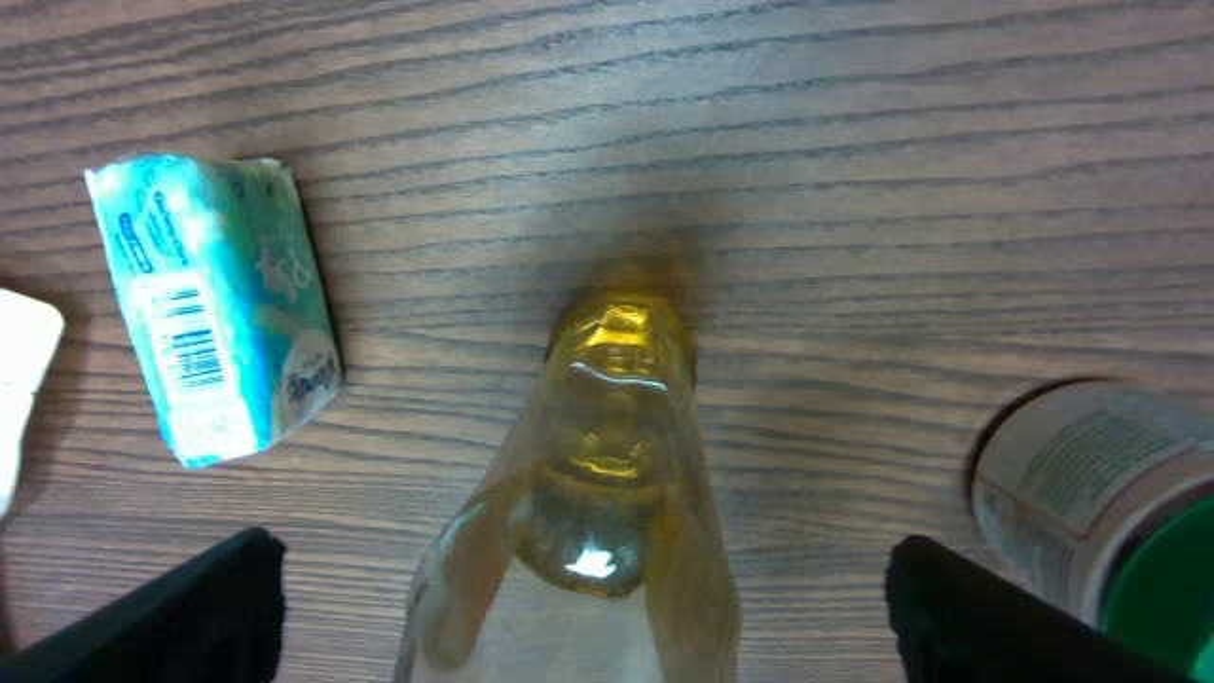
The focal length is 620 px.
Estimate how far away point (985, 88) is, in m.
0.166
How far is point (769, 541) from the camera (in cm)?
20.6
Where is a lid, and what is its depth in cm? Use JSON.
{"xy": [1158, 619], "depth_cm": 12.2}
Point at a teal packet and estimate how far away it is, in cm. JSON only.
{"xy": [200, 219], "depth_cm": 14.4}
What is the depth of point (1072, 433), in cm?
16.2
